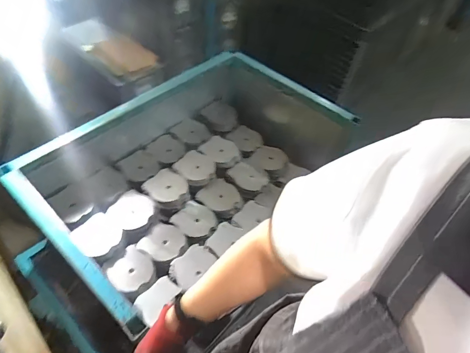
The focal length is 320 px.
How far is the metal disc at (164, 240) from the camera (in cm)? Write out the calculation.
Endpoints: (151, 256), (179, 229)
Real span ~ 13.0 cm
Span in pixels = sqrt((179 - 151)**2 + (256 - 229)**2) = 39 px
Distance = focal length * real span / span in pixels = 320 * 13.0 / 39 = 106.7 cm
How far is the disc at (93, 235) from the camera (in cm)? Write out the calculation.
Endpoints: (79, 250), (113, 221)
Real span ~ 14.7 cm
Span in pixels = sqrt((113 - 79)**2 + (250 - 221)**2) = 45 px
Distance = focal length * real span / span in pixels = 320 * 14.7 / 45 = 104.5 cm
